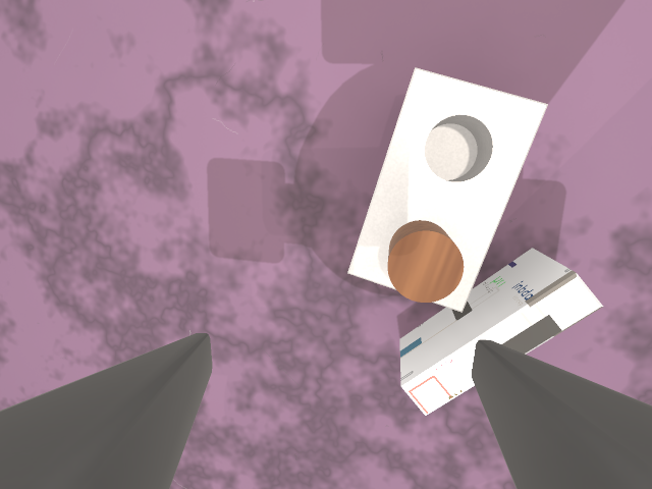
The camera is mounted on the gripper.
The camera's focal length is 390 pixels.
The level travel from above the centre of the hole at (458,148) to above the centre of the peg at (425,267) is 3.1 cm.
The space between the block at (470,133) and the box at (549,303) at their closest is 0.9 cm.
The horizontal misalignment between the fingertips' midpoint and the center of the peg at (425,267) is 3.1 cm.
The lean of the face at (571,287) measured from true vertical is 89°.
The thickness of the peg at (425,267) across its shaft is 1.9 cm.
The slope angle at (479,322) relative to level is 90°.
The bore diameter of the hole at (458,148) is 1.9 cm.
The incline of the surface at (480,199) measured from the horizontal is 0°.
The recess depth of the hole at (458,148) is 2.1 cm.
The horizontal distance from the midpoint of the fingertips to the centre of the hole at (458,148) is 6.1 cm.
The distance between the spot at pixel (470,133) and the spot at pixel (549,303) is 5.9 cm.
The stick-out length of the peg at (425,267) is 2.1 cm.
